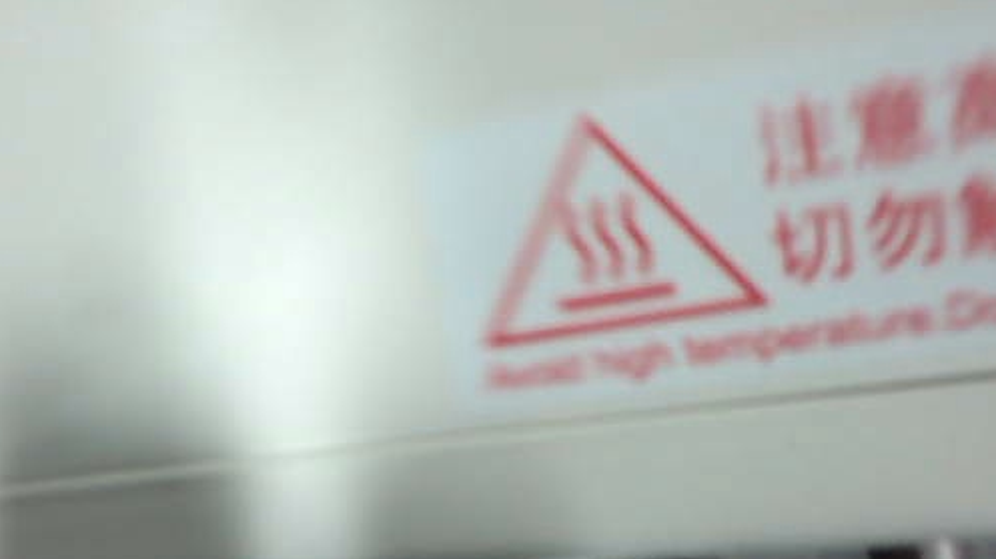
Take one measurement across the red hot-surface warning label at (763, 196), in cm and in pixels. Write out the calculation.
Physical size ≈ 2.5 cm
Edges: (749, 73), (786, 393)
Apparent size = √((786 − 749)² + (393 − 73)²) = 322 px
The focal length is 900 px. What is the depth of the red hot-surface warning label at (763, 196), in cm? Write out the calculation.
Depth = focal length × physical size ÷ apparent size = 900 × 2.5 ÷ 322 = 7.0 cm
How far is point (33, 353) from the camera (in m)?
0.085
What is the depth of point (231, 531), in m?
0.082
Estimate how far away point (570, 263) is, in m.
0.073
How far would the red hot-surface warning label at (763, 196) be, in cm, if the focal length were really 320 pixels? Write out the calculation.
Depth = focal length × physical size ÷ apparent size = 320 × 2.5 ÷ 322 = 2.5 cm
